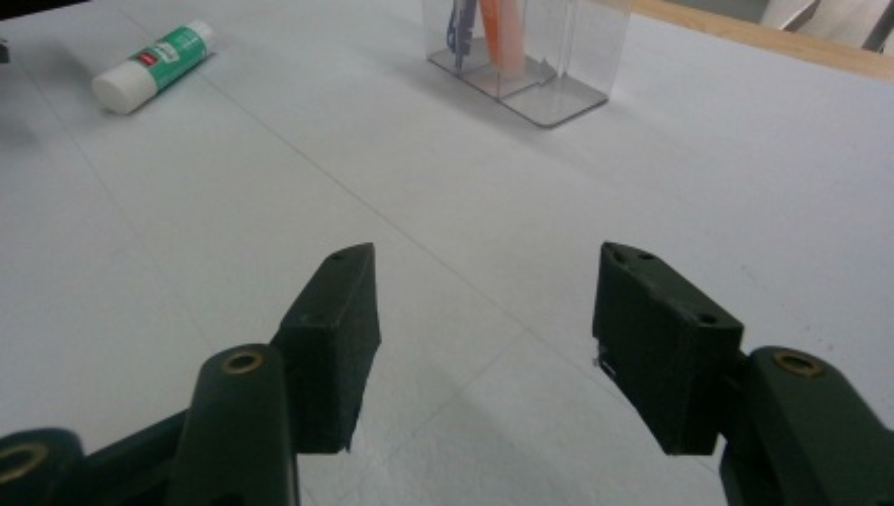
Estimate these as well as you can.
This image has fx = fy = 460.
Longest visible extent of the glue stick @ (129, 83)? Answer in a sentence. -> The object referred to as the glue stick @ (129, 83) is roughly 3.8 in long.
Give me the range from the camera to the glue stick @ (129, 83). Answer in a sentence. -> By my estimate, the glue stick @ (129, 83) is 11.4 in from the camera.
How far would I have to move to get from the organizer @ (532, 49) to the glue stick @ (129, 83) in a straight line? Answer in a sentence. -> The vector from the organizer @ (532, 49) to the glue stick @ (129, 83) has a length of 9.9 in.
